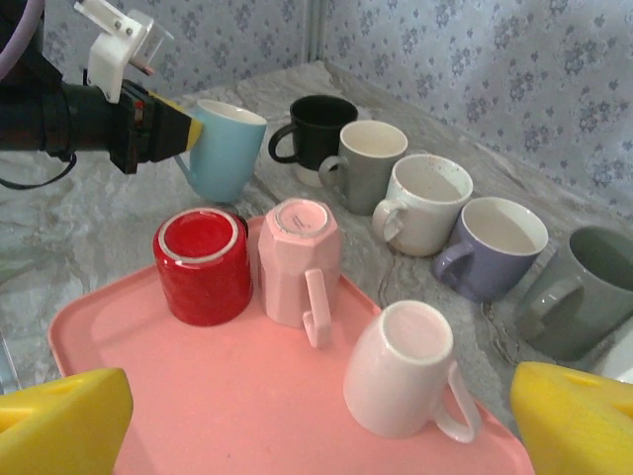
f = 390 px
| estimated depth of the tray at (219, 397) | 330 millimetres |
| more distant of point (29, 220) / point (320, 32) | point (320, 32) |
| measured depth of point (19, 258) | 422 millimetres |
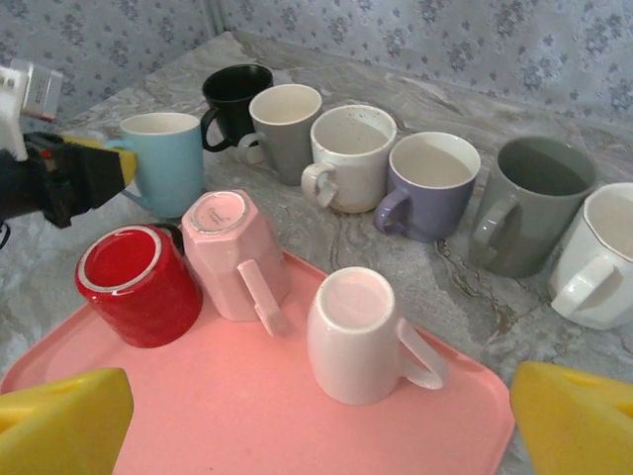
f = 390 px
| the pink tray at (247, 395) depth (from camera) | 327 millimetres |
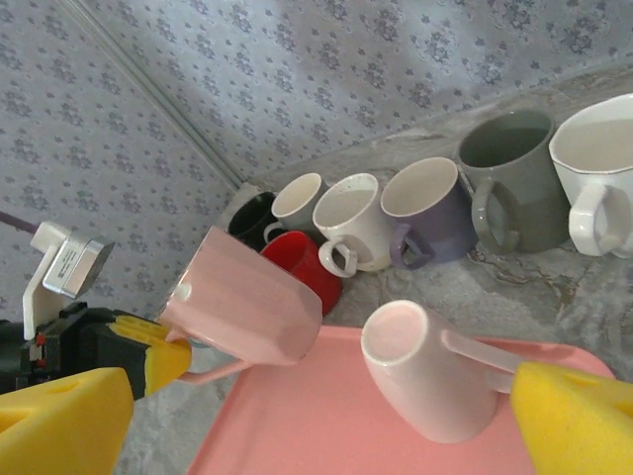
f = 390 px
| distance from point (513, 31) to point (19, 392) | 652 millimetres |
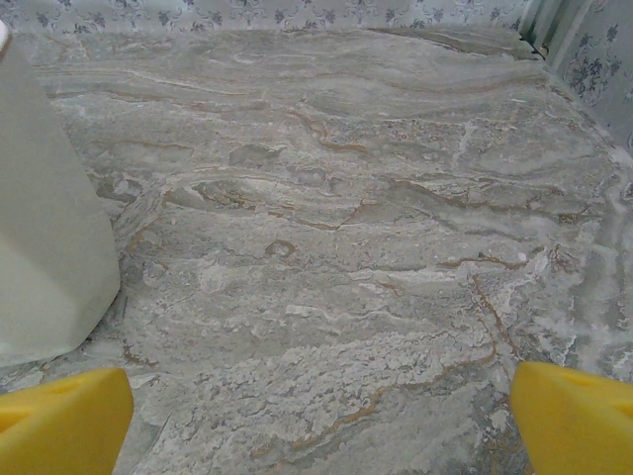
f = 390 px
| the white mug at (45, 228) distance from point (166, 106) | 189 millimetres |
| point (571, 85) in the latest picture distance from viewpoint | 397 millimetres |
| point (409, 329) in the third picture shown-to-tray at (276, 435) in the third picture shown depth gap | 132 millimetres |
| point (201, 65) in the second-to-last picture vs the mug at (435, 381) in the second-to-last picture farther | point (201, 65) in the second-to-last picture |
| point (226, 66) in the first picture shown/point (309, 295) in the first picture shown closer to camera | point (309, 295) in the first picture shown |
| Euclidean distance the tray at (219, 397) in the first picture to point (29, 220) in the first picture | 337 millimetres |
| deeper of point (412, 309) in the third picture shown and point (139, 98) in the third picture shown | point (139, 98) in the third picture shown |
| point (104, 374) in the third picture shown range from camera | 85 millimetres |
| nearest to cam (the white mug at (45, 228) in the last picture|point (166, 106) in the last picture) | the white mug at (45, 228) in the last picture |
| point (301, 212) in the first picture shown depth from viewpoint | 341 millimetres |
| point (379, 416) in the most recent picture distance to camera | 146 millimetres |
